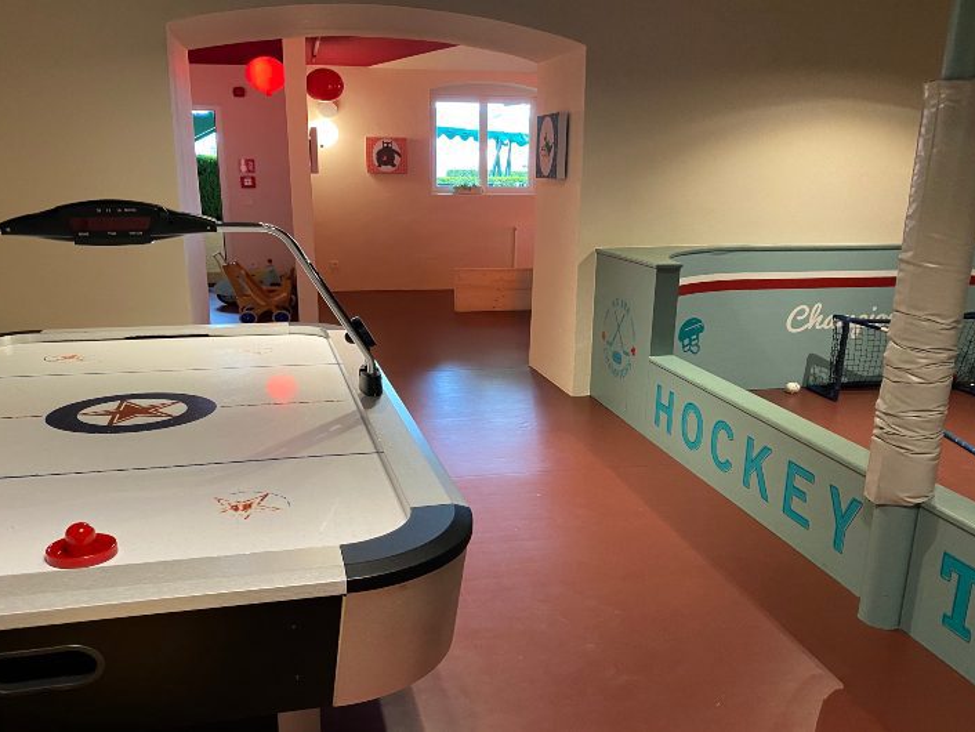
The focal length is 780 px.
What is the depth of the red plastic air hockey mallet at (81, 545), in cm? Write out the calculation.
Endpoints: (44, 550), (118, 543)
Actual size ~ 12.3 cm
Apparent size = sqrt((118 - 44)**2 + (550 - 543)**2) = 74 px
Depth = focal length * actual size / apparent size = 780 * 12.3 / 74 = 129.6 cm
